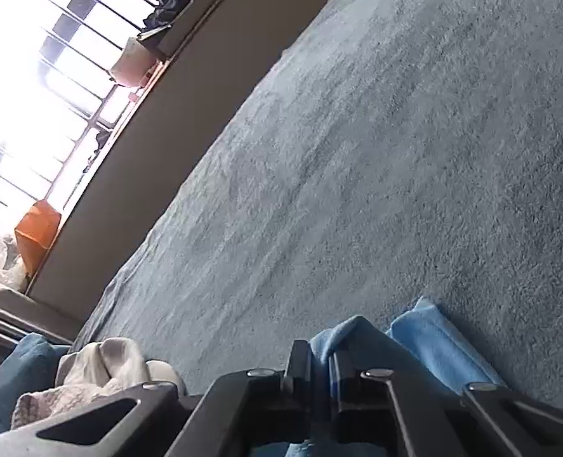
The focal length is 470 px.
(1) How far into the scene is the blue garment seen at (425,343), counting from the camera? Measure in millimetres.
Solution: 244 millimetres.
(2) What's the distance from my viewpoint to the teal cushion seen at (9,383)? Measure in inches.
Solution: 35 inches.
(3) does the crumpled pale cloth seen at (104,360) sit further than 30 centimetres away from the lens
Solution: Yep.
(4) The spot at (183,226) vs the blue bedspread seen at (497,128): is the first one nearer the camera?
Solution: Nope.
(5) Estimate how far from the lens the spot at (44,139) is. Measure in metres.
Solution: 2.15 metres.
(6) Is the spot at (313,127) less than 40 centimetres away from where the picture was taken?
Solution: Nope.
